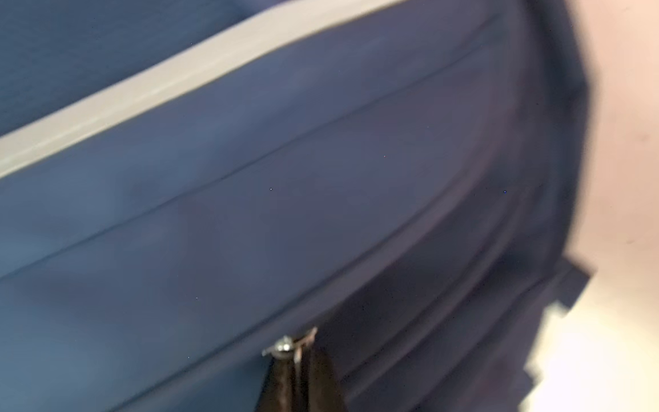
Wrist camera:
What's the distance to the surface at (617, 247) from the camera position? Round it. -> Around 8 inches.
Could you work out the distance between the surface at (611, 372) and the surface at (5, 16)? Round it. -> Around 10 inches.
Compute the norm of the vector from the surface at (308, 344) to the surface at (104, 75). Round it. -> Around 3 inches.
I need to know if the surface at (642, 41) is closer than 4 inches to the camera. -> Nope.
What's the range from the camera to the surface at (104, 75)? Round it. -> Around 3 inches.
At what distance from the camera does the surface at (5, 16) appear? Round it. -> Around 3 inches.
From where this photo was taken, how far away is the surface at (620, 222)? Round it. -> Around 8 inches.
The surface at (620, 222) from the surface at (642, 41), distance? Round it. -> Around 4 inches.
